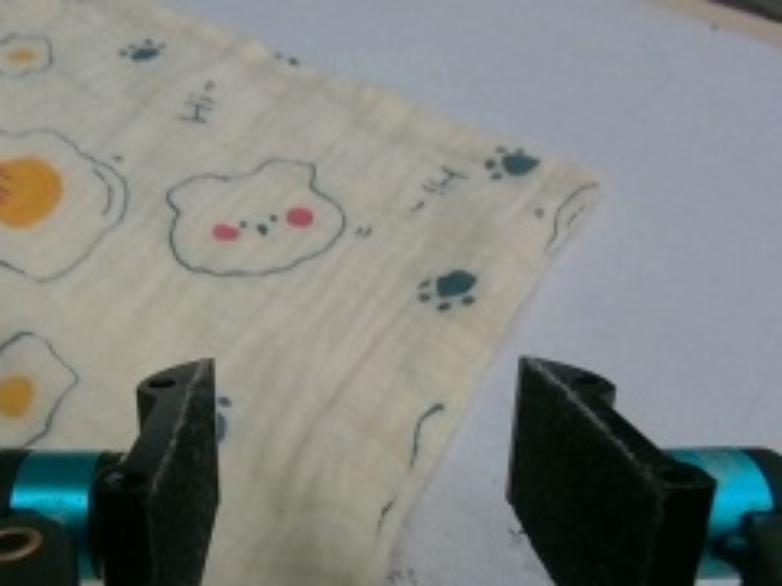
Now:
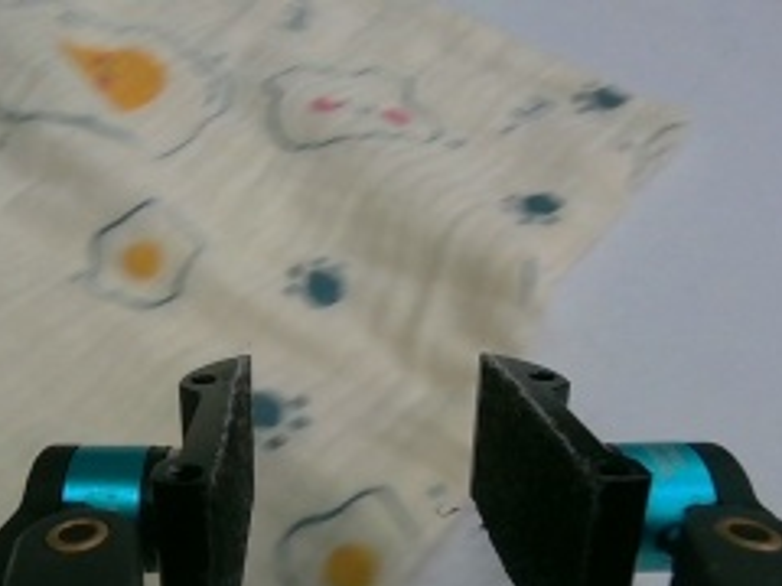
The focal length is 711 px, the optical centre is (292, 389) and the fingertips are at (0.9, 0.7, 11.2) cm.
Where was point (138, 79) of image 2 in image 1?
[31, 193]
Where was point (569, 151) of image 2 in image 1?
[483, 222]
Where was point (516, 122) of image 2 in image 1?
[427, 196]
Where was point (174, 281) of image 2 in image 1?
[47, 417]
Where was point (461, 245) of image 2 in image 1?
[367, 337]
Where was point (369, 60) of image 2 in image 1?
[273, 146]
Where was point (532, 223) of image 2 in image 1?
[443, 304]
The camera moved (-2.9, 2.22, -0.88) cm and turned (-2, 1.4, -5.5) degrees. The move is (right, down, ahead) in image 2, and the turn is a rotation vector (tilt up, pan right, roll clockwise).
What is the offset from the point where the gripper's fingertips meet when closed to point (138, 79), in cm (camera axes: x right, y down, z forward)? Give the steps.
Match in image 1: (31, 193)
Lens distortion: small
Corrected for the turn = (31, 193) rotated by (2, -1.4, 5.5) degrees = (30, 139)
Shift in x = 30 - 138 = -108 px
Pixels from centre = 30 - 292 = -262 px
Depth = (focal length * move right - pixels from centre * move ahead) / shift = (711 * (-2.9) - (-262) * (-0.88)) / (-108) = (-2061.9 - 230.56) / (-108) = -2292.46 / (-108) = 21.2 cm
Right of the camera = (x - centre x) * depth / focal length = (138 - 292) * 21.2 / 711 = -4.6 cm
Down from the camera = (y - centre y) * depth / focal length = (79 - 389) * 21.2 / 711 = -9.2 cm
Offset = (right, down, depth) - fingertips = (-4.6, -9.2, 21.2) - (0.9, 0.7, 11.2) = (-5.5, -9.9, 10.0) cm
Would the fingertips close on that exact spot? no
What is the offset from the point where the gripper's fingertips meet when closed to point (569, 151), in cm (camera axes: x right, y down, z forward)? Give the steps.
Match in image 1: (483, 222)
Lens distortion: small
Corrected for the turn = (483, 222) rotated by (2, -1.4, 5.5) degrees = (482, 215)
Shift in x = 482 - 569 = -87 px
Pixels from centre = 482 - 292 = 190 px
Depth = (focal length * move right - pixels from centre * move ahead) / shift = (711 * (-2.9) - 190 * (-0.88)) / (-87) = (-2061.9 - (-167.2)) / (-87) = -1894.7 / (-87) = 21.8 cm
Right of the camera = (x - centre x) * depth / focal length = (569 - 292) * 21.8 / 711 = 8.5 cm
Down from the camera = (y - centre y) * depth / focal length = (151 - 389) * 21.8 / 711 = -7.3 cm
Offset = (right, down, depth) - fingertips = (8.5, -7.3, 21.8) - (0.9, 0.7, 11.2) = (7.6, -8.0, 10.6) cm
Would the fingertips close on that exact spot? no
